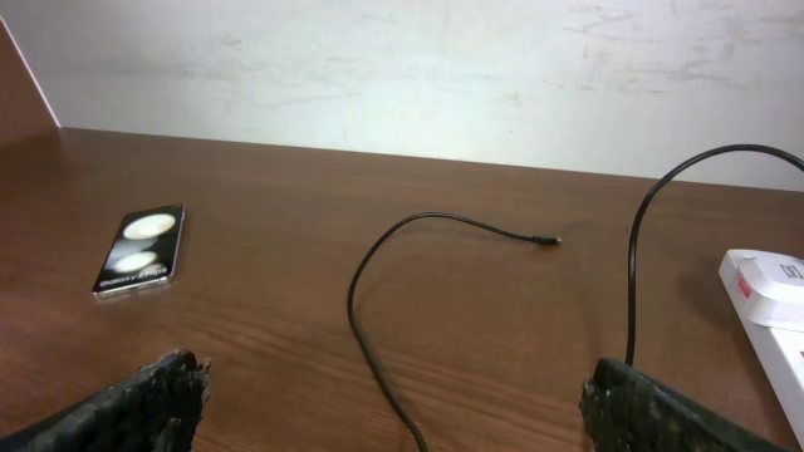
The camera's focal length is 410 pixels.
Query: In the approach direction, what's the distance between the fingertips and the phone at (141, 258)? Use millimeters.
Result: 301 millimeters
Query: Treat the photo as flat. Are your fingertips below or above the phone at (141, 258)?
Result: below
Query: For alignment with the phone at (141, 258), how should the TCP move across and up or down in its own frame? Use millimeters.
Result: 274 millimeters left and 138 millimeters down
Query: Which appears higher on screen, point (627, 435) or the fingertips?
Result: the fingertips
